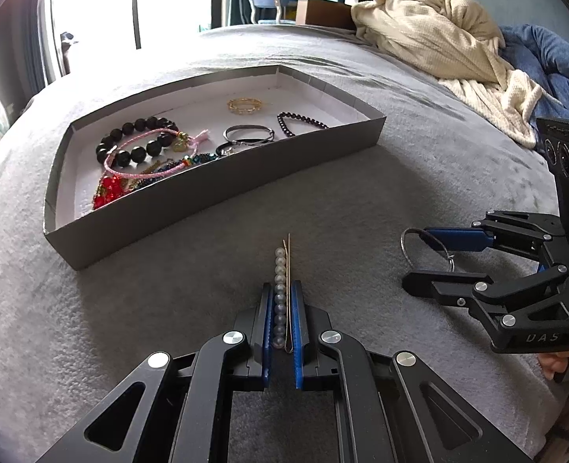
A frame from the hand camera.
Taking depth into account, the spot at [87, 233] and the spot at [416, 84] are 80.4 cm apart.
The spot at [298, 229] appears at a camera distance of 15.0 cm.
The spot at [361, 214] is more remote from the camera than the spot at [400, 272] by 2.7 cm.
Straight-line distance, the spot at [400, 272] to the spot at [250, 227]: 9.6 cm.
